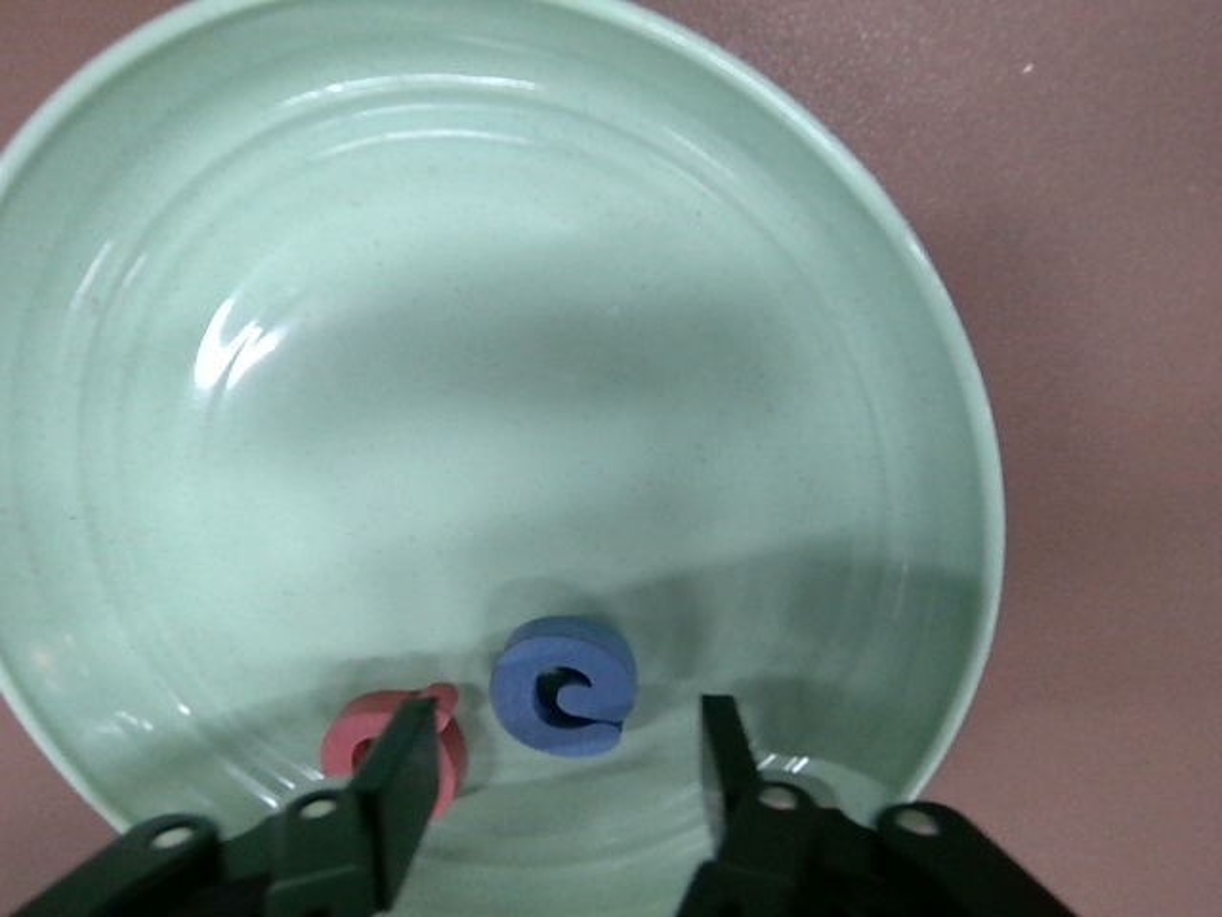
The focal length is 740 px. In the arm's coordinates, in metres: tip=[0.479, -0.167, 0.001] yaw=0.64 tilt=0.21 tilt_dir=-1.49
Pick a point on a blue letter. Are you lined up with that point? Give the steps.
Blue letter: pixel (564, 684)
Going straight down, the gripper lands at: (566, 730)
Gap right in the picture ≈ 0.000 m
Gap up in the picture ≈ 0.011 m
Picture right, in the arm's axes = (cos(yaw), sin(yaw)) = (cos(0.64), sin(0.64)) = (0.802, 0.597)
Picture up, in the arm's axes = (-sin(yaw), cos(yaw)) = (-0.597, 0.802)
Move = gap right × picture right + gap up × picture up = 0.000 × (0.802, 0.597) + 0.011 × (-0.597, 0.802) = (-0.007, 0.009) m
Goal = tip + move = (0.479, -0.167) + (-0.007, 0.009) = (0.472, -0.158) m
Length of the move = √((-0.007)² + 0.009²) = 0.011 m
Lined up (within 0.02 m)? 0.011 < 0.02, so yes
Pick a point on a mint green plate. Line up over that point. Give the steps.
Mint green plate: pixel (480, 344)
Going straight down, the gripper lands at: (566, 730)
Gap right in the picture ≈ -0.015 m
Gap up in the picture ≈ 0.085 m
Picture right, in the arm's axes = (cos(yaw), sin(yaw)) = (cos(0.64), sin(0.64)) = (0.802, 0.597)
Picture up, in the arm's axes = (-sin(yaw), cos(yaw)) = (-0.597, 0.802)
Move = gap right × picture right + gap up × picture up = -0.015 × (0.802, 0.597) + 0.085 × (-0.597, 0.802) = (-0.063, 0.059) m
Goal = tip + move = (0.479, -0.167) + (-0.063, 0.059) = (0.416, -0.108) m
Length of the move = √((-0.063)² + 0.059²) = 0.086 m
Lined up to begin with (within 0.02 m)? 0.086 ≥ 0.02, so no
